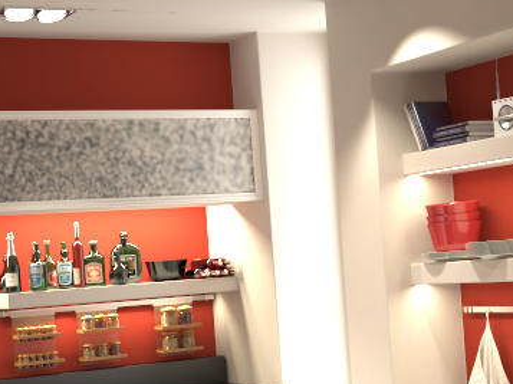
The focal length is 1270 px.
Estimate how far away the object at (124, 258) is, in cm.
736.2
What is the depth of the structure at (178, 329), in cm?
759.2
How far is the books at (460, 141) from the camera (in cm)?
590.4
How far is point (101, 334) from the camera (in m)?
7.289
